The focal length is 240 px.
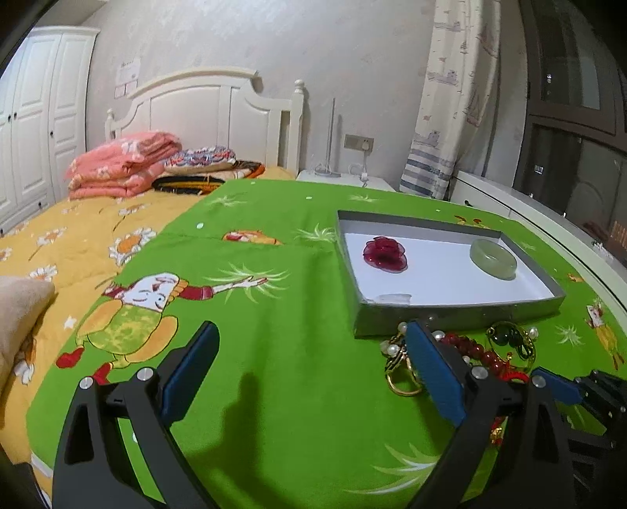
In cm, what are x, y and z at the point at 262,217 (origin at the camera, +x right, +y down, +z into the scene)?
(-7.0, -5.7, 33.4)

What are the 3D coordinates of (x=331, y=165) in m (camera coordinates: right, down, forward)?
(0.114, -0.560, 1.385)

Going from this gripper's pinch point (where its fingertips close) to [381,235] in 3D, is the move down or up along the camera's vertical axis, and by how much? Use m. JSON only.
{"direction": "up", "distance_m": 0.064}

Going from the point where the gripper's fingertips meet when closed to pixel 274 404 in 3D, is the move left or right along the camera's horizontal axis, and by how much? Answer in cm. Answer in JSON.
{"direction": "left", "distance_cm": 2.1}

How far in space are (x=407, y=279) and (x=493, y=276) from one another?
0.444ft

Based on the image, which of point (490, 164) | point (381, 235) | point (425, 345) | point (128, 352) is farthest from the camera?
point (490, 164)

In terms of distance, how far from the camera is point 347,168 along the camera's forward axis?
1.391 meters

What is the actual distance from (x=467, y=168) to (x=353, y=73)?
0.830 meters

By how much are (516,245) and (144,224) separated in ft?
3.100

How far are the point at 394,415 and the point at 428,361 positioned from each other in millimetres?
59

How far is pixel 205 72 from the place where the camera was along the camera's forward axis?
1021 mm

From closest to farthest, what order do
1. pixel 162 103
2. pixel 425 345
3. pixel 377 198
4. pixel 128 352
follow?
pixel 425 345 → pixel 128 352 → pixel 377 198 → pixel 162 103

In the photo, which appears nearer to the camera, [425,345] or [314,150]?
[425,345]

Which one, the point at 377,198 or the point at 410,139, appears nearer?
the point at 377,198

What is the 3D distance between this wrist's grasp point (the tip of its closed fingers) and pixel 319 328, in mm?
45

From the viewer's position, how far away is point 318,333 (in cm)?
16.8

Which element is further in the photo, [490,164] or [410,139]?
[410,139]

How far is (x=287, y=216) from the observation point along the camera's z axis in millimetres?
341

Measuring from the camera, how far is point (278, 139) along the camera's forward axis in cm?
127.6

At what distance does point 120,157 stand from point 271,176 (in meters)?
0.844

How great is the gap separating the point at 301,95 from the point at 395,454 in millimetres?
1451

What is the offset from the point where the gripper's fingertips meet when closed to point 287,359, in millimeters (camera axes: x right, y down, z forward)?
(-16, 31, 16)

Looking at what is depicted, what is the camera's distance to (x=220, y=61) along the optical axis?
3.398 feet

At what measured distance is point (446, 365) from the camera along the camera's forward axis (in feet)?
0.236

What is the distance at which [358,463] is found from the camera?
9.0 cm

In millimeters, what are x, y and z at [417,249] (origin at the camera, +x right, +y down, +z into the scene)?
(131, -11, 283)

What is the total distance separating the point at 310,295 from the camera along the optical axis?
20.1 centimetres
